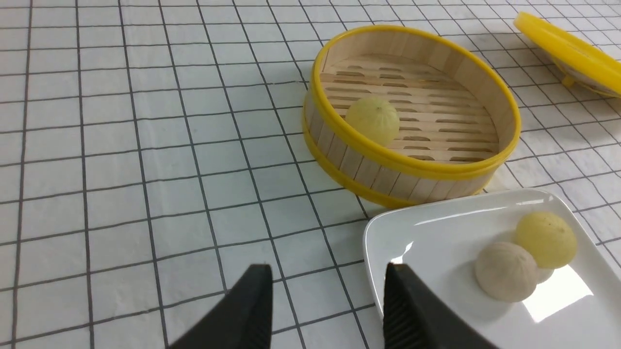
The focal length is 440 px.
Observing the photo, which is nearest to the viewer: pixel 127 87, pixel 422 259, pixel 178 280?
pixel 178 280

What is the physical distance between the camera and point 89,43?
1.634ft

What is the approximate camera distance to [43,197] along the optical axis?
370 mm

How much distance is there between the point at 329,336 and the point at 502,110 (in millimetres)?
317

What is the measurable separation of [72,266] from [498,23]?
2.274ft

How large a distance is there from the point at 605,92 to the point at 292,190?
446 mm

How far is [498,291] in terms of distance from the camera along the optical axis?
0.377m

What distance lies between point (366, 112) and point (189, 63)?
0.222 meters

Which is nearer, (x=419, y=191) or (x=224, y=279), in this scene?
(x=224, y=279)

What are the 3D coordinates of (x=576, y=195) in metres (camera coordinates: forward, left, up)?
(0.497, -0.296, -0.017)

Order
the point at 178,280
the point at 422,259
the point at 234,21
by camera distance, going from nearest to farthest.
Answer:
1. the point at 178,280
2. the point at 422,259
3. the point at 234,21

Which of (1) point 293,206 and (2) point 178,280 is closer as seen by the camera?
(2) point 178,280

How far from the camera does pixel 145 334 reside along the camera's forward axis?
317mm

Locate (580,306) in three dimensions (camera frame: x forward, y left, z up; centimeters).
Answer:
(40.1, -24.3, -11.5)

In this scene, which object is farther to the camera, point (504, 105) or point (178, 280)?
point (504, 105)

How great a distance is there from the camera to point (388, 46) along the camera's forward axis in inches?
21.09

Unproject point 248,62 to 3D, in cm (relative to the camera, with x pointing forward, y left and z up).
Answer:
(53.1, 8.0, 14.2)

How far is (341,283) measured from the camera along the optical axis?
372mm

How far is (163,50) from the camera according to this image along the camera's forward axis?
20.28 inches

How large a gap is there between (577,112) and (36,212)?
64.5 cm

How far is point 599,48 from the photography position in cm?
72.2

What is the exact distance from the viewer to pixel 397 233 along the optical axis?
1.314ft

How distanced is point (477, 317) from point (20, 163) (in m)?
0.418
